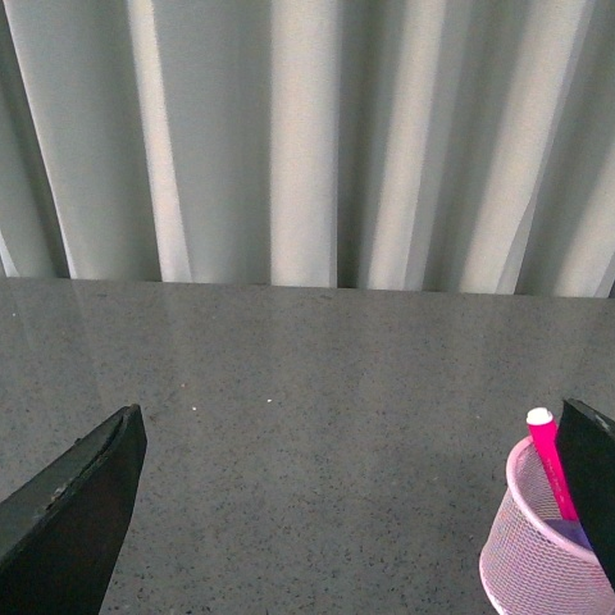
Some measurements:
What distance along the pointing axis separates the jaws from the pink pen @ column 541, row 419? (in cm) About 13.1 cm.
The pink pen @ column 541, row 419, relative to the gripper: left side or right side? That's right.
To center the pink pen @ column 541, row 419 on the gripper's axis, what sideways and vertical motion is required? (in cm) It's 12.3 cm right and 11.6 cm down in the gripper's frame.
